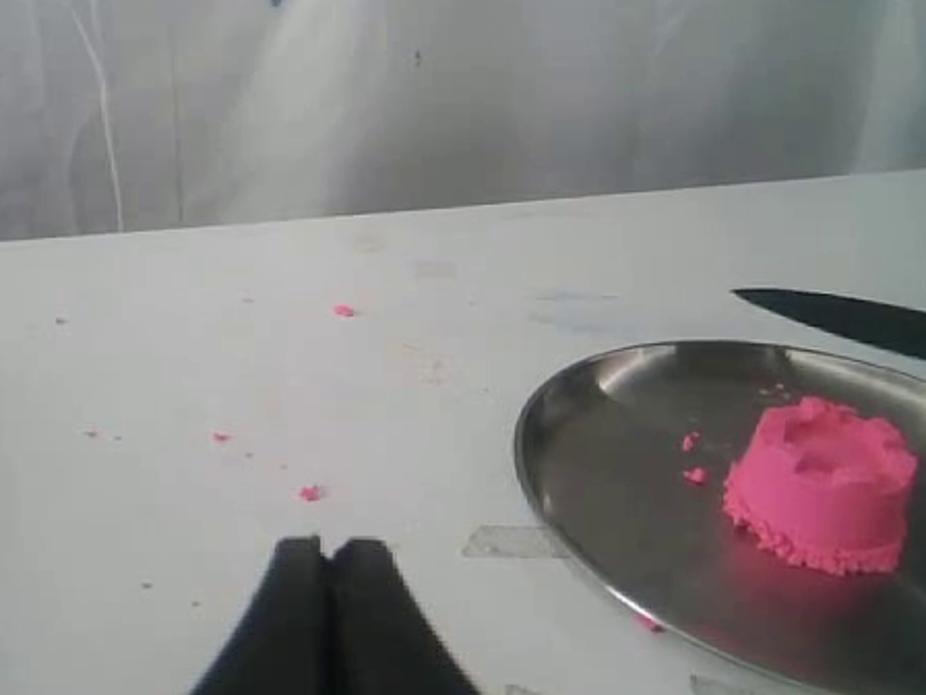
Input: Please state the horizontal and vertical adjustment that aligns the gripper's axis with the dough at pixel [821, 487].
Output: Move 19.1 cm right and 11.9 cm down.
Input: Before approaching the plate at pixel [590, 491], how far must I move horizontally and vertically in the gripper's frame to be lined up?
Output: Shift 11.3 cm right and 13.8 cm down.
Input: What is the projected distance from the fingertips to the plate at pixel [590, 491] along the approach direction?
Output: 27.8 cm forward.
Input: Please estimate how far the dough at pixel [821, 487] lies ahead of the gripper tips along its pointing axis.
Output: 24.7 cm in the pointing direction.
